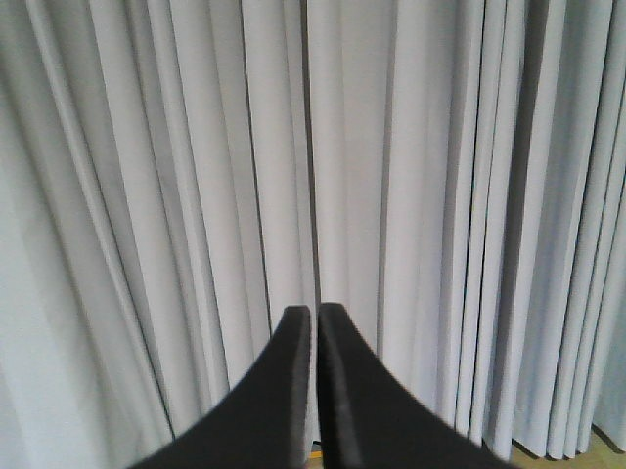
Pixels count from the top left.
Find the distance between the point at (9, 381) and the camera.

About 89.3 centimeters.

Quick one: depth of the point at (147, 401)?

About 106.8 centimeters.

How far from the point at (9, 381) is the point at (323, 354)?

About 100.5 centimeters.

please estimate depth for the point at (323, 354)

About 10.2 centimeters.

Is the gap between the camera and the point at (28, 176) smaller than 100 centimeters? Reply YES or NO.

YES.

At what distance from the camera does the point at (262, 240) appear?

About 97.4 centimeters.

